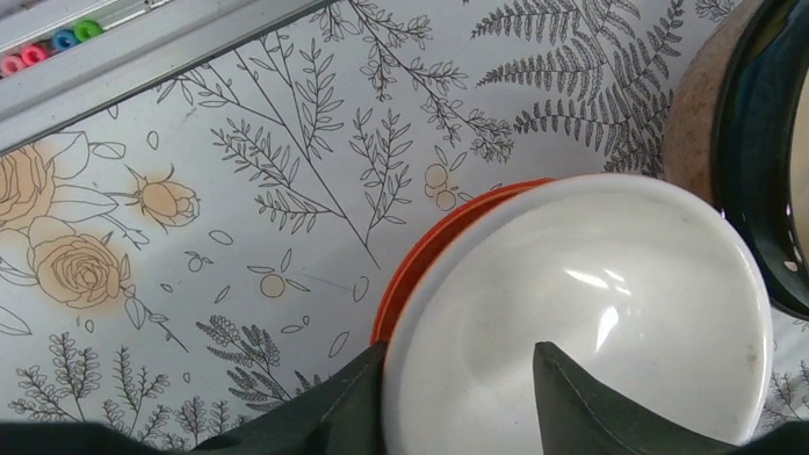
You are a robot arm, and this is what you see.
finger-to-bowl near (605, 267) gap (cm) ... 5
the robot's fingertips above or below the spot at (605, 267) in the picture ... below
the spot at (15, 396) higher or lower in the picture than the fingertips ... lower
